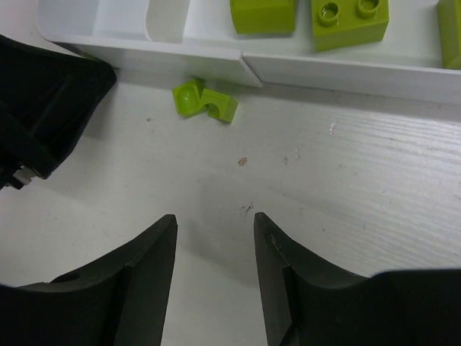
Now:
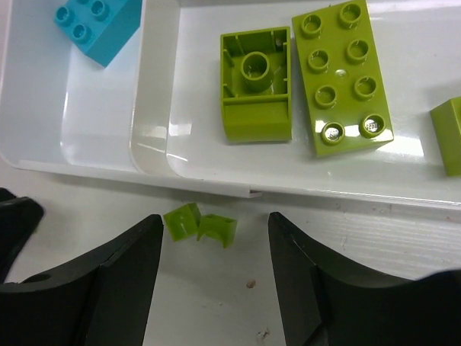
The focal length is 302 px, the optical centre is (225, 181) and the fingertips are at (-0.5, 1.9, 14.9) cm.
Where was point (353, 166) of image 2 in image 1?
[352, 59]
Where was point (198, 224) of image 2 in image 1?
[200, 97]
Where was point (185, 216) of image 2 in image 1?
[191, 92]
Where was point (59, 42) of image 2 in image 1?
out of view
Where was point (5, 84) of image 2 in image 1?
out of view
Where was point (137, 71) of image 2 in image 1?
out of view
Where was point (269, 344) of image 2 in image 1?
[250, 216]
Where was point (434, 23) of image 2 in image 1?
out of view
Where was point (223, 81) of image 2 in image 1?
out of view
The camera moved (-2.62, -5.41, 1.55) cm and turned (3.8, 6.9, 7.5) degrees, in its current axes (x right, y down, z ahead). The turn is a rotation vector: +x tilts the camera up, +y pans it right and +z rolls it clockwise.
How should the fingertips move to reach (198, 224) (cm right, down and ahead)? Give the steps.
Match in image 1: (200, 97)
Lens distortion: small
With the camera's turn undone = (200, 97) rotated by (-3.8, -6.9, -7.5) degrees = (154, 123)
Shift in y = 123 - 224 = -101 px
Pixels from centre = 123 - 181 = -58 px
Depth = (focal length · move down - pixels from centre · move ahead) / shift = (302 · (-5.41) - (-58) · 1.55) / (-101) = (-1633.82 - (-89.9)) / (-101) = -1543.92 / (-101) = 15.3 cm
Right of the camera = (x - centre x) · depth / focal length = (198 - 225) · 15.3 / 302 = -1.4 cm
Down from the camera = (y - centre y) · depth / focal length = (224 - 181) · 15.3 / 302 = 2.2 cm
Offset = (right, down, depth) - fingertips = (-1.4, 2.2, 15.3) - (-0.5, 1.9, 14.9) = (-0.9, 0.3, 0.4) cm
Would the fingertips close on that exact spot? yes
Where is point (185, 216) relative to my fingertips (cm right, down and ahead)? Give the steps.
Match in image 1: (191, 92)
Lens distortion: small
With the camera's turn undone = (191, 92) rotated by (-3.8, -6.9, -7.5) degrees = (144, 119)
Shift in y = 119 - 216 = -97 px
Pixels from centre = 119 - 181 = -62 px
Depth = (focal length · move down - pixels from centre · move ahead) / shift = (302 · (-5.41) - (-62) · 1.55) / (-97) = (-1633.82 - (-96.1)) / (-97) = -1537.72 / (-97) = 15.9 cm
Right of the camera = (x - centre x) · depth / focal length = (185 - 225) · 15.9 / 302 = -2.1 cm
Down from the camera = (y - centre y) · depth / focal length = (216 - 181) · 15.9 / 302 = 1.8 cm
Offset = (right, down, depth) - fingertips = (-2.1, 1.8, 15.9) - (-0.5, 1.9, 14.9) = (-1.6, -0.1, 1.0) cm
Would the fingertips close on that exact spot? maybe
